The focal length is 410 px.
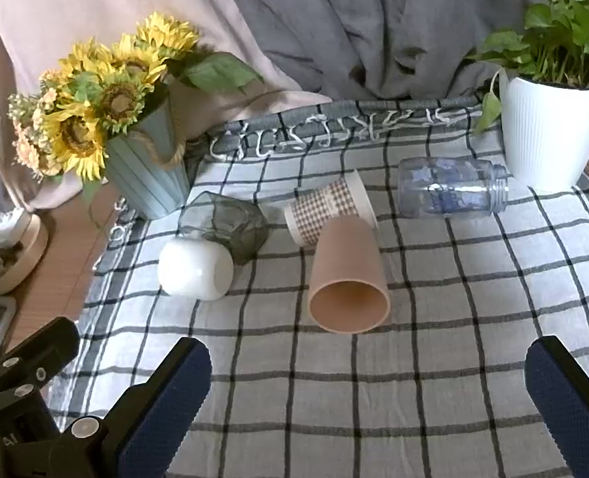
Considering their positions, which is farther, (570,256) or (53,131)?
(53,131)

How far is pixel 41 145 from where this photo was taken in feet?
1.347

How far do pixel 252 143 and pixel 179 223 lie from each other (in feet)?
0.583

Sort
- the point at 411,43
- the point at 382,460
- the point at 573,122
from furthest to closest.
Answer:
the point at 411,43 → the point at 573,122 → the point at 382,460

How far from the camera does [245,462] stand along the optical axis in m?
0.317

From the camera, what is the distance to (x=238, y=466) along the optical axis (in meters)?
0.317

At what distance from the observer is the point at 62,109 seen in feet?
1.305

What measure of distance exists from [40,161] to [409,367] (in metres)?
0.462

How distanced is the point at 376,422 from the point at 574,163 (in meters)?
0.374

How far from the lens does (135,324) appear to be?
45.8 centimetres

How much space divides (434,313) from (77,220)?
61.9 cm

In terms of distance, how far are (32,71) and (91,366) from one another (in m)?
0.466

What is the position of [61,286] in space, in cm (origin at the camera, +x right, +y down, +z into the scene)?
(-36.1, 7.3, 55.8)

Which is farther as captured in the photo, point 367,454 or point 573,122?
point 573,122

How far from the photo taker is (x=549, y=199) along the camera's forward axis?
43.0 cm

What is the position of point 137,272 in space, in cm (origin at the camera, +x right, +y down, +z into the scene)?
(-21.1, 4.5, 52.3)

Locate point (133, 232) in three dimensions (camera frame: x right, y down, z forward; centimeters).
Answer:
(-24.4, -0.8, 58.9)

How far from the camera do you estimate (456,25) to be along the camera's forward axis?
1.485 ft

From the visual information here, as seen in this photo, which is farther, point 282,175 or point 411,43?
point 282,175

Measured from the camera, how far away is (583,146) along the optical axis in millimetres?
382

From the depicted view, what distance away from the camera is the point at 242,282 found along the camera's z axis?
1.531ft

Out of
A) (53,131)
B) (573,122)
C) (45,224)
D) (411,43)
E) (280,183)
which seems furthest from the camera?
(45,224)

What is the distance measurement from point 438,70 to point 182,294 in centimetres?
44.2
